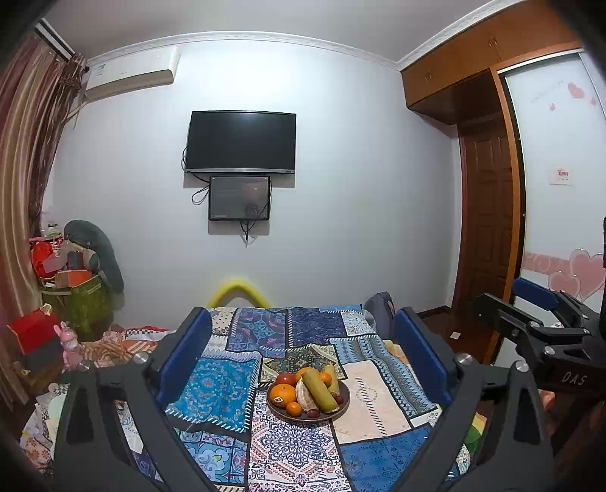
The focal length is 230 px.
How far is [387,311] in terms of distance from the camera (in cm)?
159.4

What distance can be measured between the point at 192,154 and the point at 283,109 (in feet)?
2.289

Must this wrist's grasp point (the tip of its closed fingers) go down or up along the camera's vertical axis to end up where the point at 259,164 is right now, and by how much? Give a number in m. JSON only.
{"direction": "up", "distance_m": 0.537}

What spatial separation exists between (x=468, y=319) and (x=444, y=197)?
3.989ft

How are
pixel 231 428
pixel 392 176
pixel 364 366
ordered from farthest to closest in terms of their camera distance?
pixel 392 176, pixel 364 366, pixel 231 428

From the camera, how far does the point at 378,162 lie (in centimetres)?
168.2

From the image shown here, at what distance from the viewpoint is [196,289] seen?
4.738ft

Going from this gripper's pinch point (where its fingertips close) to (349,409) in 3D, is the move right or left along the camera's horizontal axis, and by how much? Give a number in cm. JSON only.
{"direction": "right", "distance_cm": 10.2}

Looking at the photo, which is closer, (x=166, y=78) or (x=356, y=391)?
(x=356, y=391)

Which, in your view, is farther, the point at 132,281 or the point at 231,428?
the point at 132,281

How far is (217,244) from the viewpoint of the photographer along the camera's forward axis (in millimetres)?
1453

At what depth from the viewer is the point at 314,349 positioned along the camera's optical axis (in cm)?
67.7

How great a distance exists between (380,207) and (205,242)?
131.0 centimetres

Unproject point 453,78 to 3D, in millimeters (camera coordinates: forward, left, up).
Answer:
(1094, -1077, 1198)

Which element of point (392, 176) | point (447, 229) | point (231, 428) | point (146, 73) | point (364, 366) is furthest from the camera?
point (447, 229)

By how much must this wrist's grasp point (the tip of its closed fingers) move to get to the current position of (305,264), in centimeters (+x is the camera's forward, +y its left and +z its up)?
(150.0, -0.8, -11.0)

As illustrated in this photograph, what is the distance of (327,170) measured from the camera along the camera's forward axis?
1.584m

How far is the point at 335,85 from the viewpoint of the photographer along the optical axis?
150.8 cm

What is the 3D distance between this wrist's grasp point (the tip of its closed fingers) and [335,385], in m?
0.449

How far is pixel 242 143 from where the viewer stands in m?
1.345

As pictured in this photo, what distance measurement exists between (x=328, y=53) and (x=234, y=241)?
66.69 inches

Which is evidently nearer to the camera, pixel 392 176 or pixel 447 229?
pixel 392 176

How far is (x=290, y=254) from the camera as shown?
1593 millimetres

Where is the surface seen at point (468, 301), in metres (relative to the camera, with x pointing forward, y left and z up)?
(1.800, -1.591, -0.553)

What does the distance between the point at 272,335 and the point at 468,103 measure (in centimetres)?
215.4

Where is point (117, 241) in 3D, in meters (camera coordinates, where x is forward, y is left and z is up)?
(1.237, 1.298, 0.019)

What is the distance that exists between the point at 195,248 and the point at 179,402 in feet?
3.899
